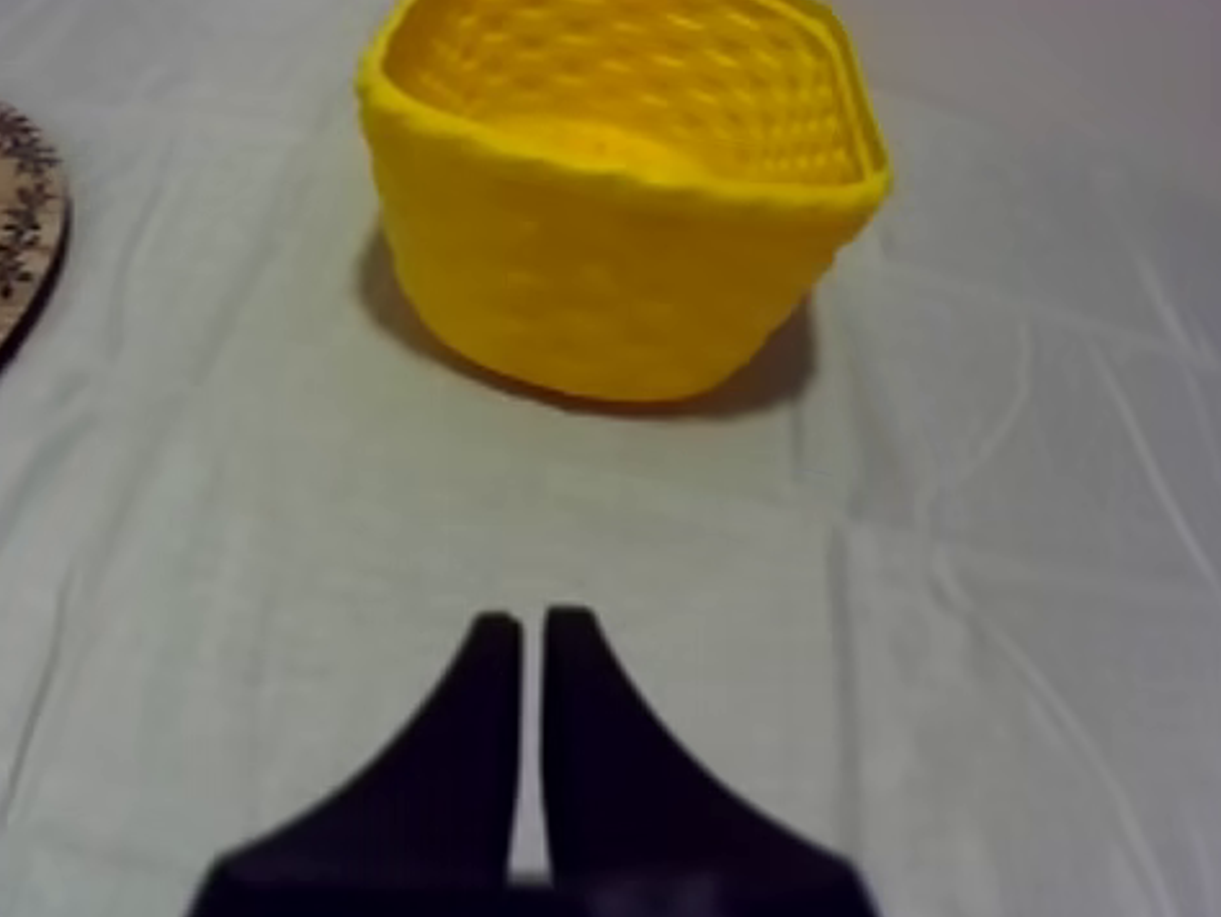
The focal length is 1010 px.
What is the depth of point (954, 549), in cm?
35.4
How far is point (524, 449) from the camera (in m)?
0.347
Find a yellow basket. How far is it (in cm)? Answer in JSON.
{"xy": [588, 248], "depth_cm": 30.2}
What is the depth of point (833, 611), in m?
0.325
